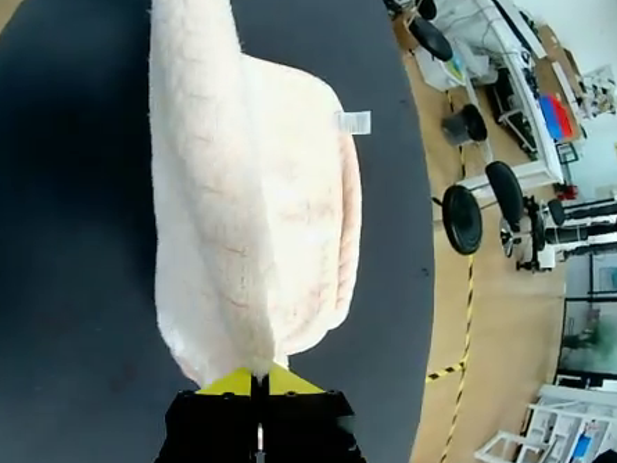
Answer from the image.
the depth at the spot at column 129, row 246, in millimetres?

231 mm from the camera.

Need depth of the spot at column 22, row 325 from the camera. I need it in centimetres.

Approximately 16.4 cm.

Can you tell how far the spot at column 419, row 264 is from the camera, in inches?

15.5 in.

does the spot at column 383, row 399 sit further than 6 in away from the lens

yes

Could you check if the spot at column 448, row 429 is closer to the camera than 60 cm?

no

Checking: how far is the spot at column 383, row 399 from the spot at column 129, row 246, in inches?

About 14.1 in, straight-line.

